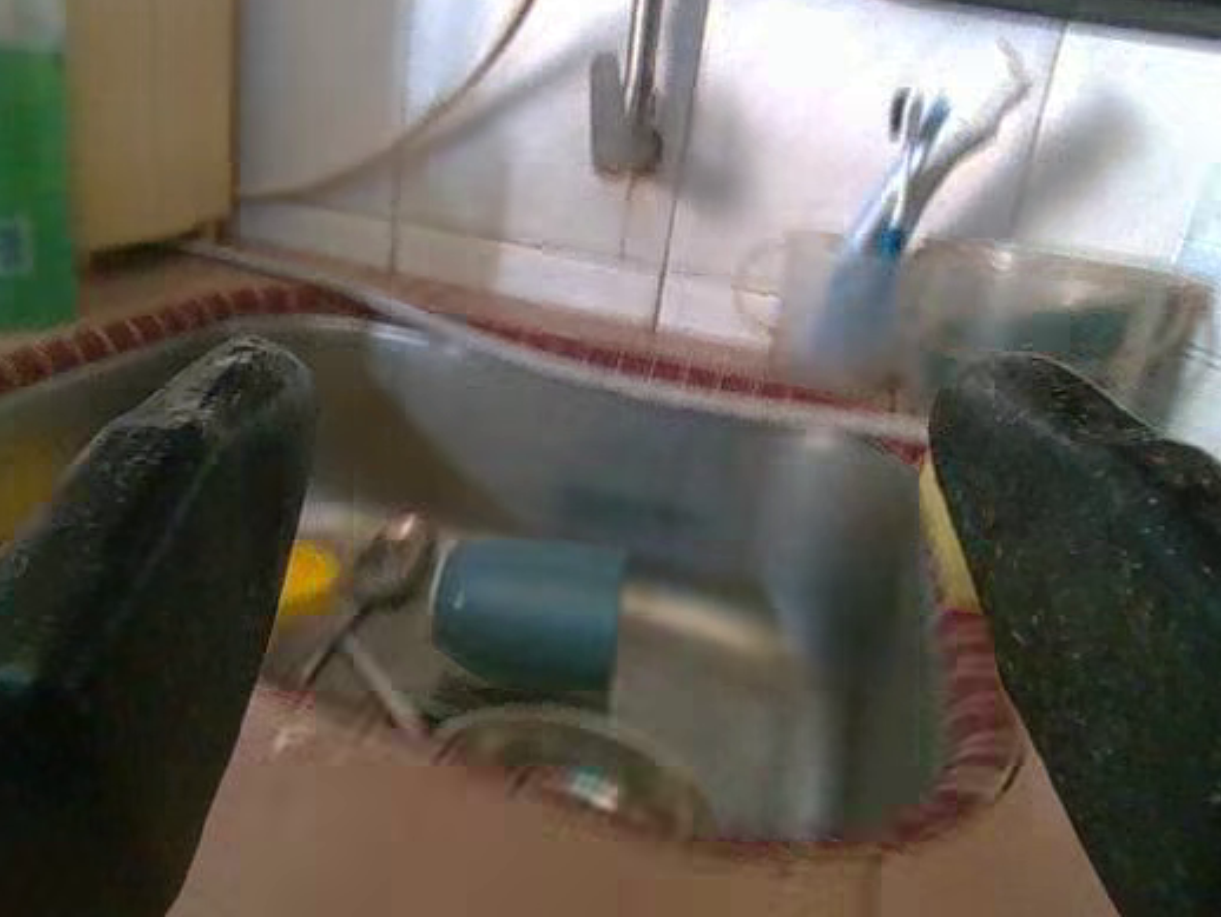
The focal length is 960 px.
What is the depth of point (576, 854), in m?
0.197
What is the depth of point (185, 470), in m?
0.071
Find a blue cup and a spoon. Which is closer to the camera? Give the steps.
Blue cup: pixel (522, 609), depth ~ 45.9 cm
Spoon: pixel (364, 574), depth ~ 54.9 cm
Comparison: 45.9 < 54.9
Closer: blue cup
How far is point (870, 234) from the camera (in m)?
0.487
